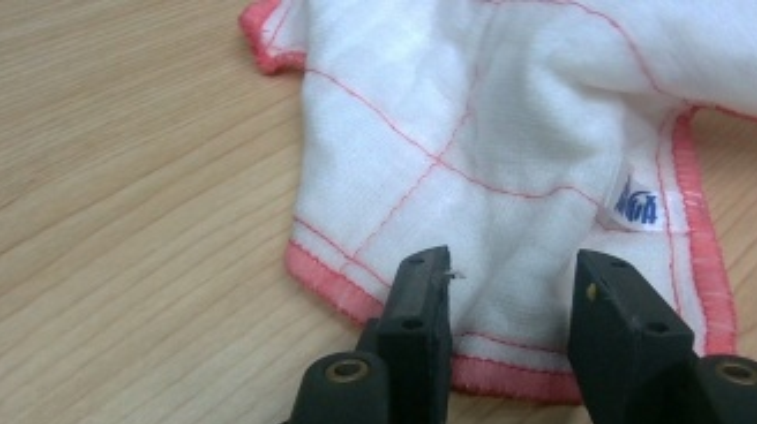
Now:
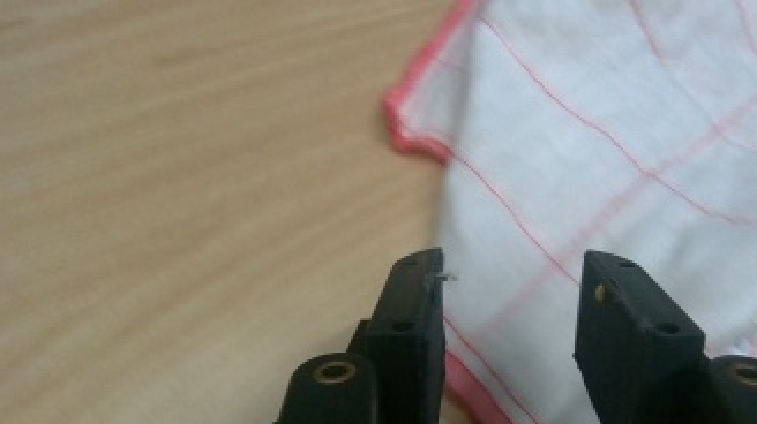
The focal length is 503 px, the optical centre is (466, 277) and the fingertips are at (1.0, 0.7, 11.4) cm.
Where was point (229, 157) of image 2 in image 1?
[59, 101]
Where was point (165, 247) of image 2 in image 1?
out of view
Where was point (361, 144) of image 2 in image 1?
[220, 77]
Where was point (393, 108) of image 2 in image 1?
[255, 26]
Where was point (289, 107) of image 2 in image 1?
[135, 37]
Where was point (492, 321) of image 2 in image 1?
[377, 229]
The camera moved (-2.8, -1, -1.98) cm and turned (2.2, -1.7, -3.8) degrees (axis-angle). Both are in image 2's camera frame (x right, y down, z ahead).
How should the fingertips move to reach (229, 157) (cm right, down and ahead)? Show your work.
Same point in image 1: (59, 101)
Lens distortion: small
Corrected for the turn = (59, 101) rotated by (-2.2, 1.7, 3.8) degrees = (100, 101)
Parallax in x = 100 - 229 = -129 px
Pixels from centre = 100 - 466 = -366 px
Depth = (focal length * move right - pixels from centre * move ahead) / parallax = (503 * (-2.8) - (-366) * (-1.98)) / (-129) = (-1408.4 - 724.68) / (-129) = -2133.08 / (-129) = 16.5 cm
Right of the camera = (x - centre x) * depth / focal length = (229 - 466) * 16.5 / 503 = -7.8 cm
Down from the camera = (y - centre y) * depth / focal length = (157 - 277) * 16.5 / 503 = -3.9 cm
From the fingertips = (right, down, depth) - fingertips = (-7.8, -3.9, 16.5) - (1.0, 0.7, 11.4) = (-8.8, -4.6, 5.1) cm
Would the fingertips close on that exact spot? no
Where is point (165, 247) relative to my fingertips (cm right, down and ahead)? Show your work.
Same point in image 1: out of view, so can't triangulate
Estimated depth ~ 14.9 cm
Right of the camera = (x - centre x) * depth / focal length = (165 - 466) * 14.9 / 503 = -8.9 cm
Down from the camera = (y - centre y) * depth / focal length = (247 - 277) * 14.9 / 503 = -0.9 cm
From the fingertips = (right, down, depth) - fingertips = (-8.9, -0.9, 14.9) - (1.0, 0.7, 11.4) = (-9.9, -1.6, 3.5) cm
Would the fingertips close on that exact spot? no
